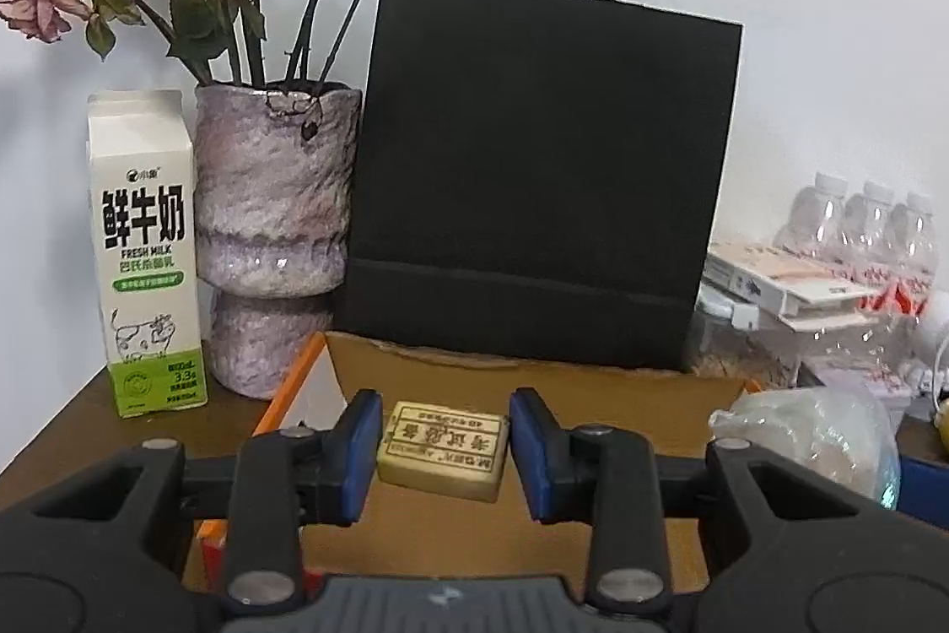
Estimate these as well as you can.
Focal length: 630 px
Prompt: Starting at the middle of the photo, does the path to the vase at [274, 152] head towards or away from the left border?
Response: towards

Prompt: If a hand at the photo's centre retreats from the vase, does it go right or left?
Response: right

